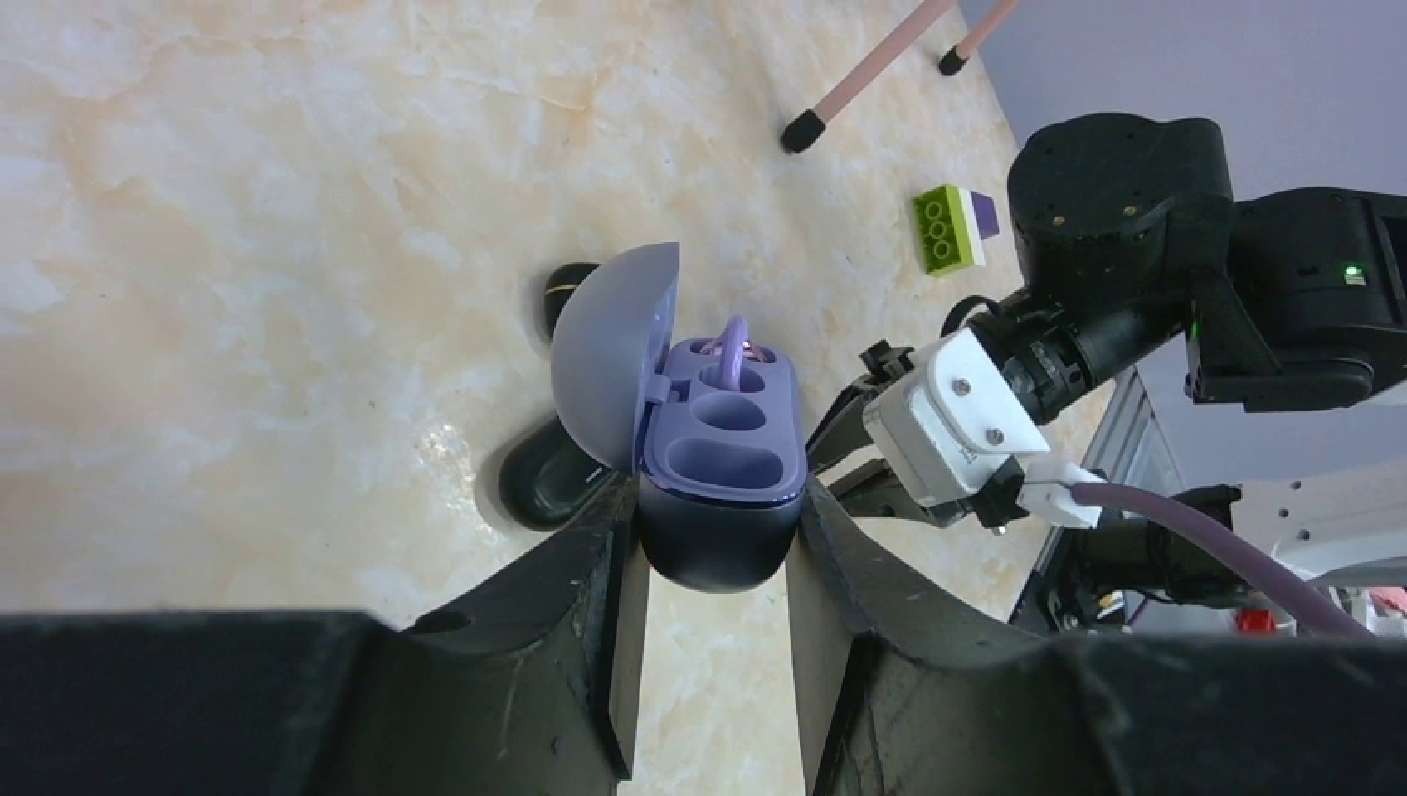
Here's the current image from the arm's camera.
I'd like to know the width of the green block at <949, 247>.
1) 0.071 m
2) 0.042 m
2)

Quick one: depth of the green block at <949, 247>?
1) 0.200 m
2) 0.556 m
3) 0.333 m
2)

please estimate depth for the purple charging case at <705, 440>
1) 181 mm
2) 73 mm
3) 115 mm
3)

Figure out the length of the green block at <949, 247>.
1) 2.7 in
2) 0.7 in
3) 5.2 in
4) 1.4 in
1)

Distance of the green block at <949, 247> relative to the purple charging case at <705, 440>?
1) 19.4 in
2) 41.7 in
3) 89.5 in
1)

